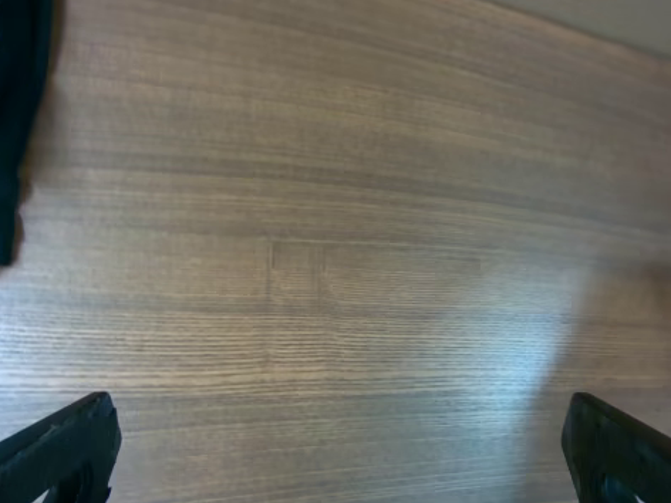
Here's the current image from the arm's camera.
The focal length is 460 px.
Question: Pixel (535, 321) to pixel (37, 199), how far?
A) 20.0 cm
B) 36.6 cm
C) 67.0 cm
D) 10.9 cm
Answer: B) 36.6 cm

Question: Pixel (506, 397) to pixel (346, 336), how far?
A) 28.5 cm
B) 13.5 cm
Answer: B) 13.5 cm

Question: Pixel (306, 168) to pixel (154, 34), how far?
A) 62.8 cm
B) 14.7 cm
C) 30.3 cm
Answer: B) 14.7 cm

Question: From this vantage point, how far off is pixel (346, 336)?
A) 54.1 cm
B) 31.7 cm
C) 18.5 cm
Answer: B) 31.7 cm

Question: Give me the depth of pixel (154, 34).
A) 16.0 cm
B) 33.7 cm
Answer: B) 33.7 cm

Question: What's the depth of pixel (535, 321) in this frame?
A) 22.7 cm
B) 37.2 cm
Answer: B) 37.2 cm

Question: Is pixel (306, 168) farther from the camera than pixel (37, 199), or is it the other way around?
A) pixel (306, 168)
B) pixel (37, 199)
Answer: A) pixel (306, 168)

